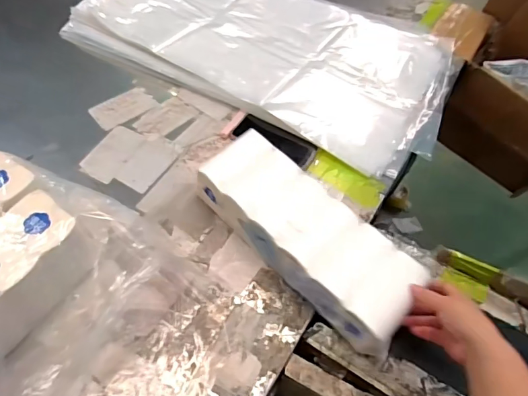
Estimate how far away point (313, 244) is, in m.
0.616
